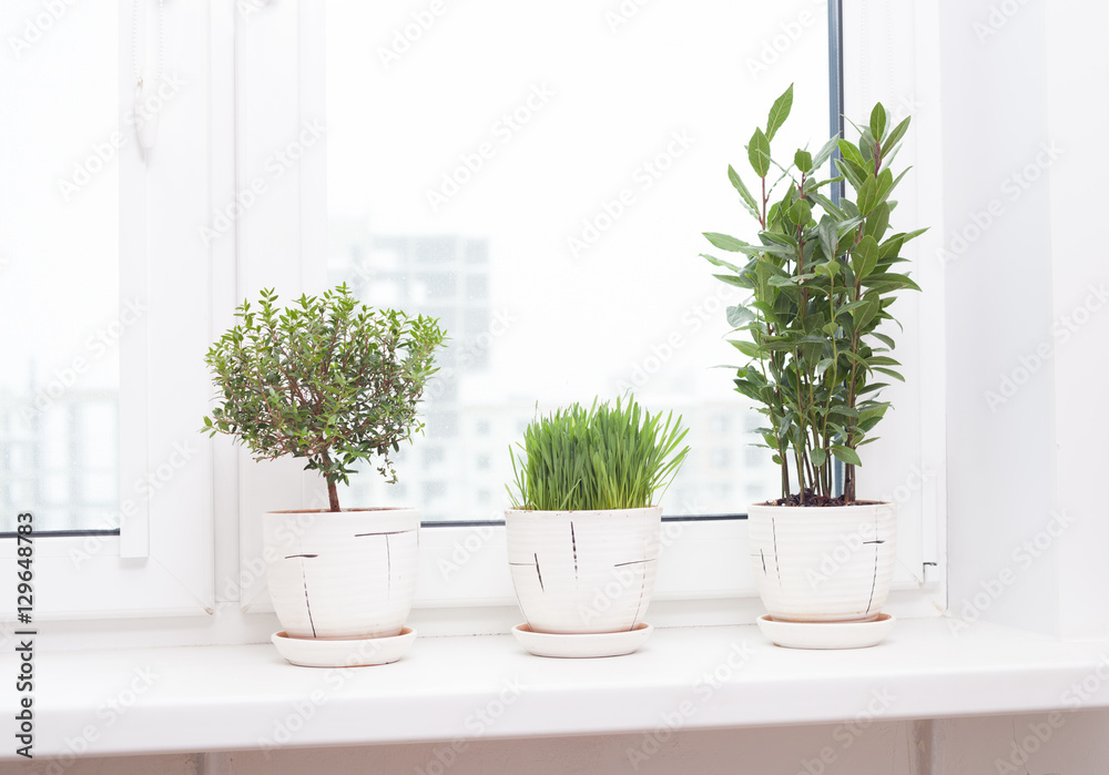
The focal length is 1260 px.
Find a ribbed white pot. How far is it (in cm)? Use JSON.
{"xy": [342, 571], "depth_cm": 105.3}
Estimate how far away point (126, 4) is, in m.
1.184
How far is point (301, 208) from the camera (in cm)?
120.2
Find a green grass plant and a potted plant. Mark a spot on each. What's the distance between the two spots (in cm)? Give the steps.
Green grass plant: at (597, 459), depth ≈ 109.1 cm
Potted plant: at (820, 374), depth ≈ 113.7 cm
Offset in the image plane ≈ 21.6 cm
Depth offset = 113.7 - 109.1 = 4.6 cm
Total distance = √(offset in the image plane² + depth offset²) = √(21.6² + 4.6²) = 22.1 cm
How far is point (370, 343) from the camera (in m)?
1.078
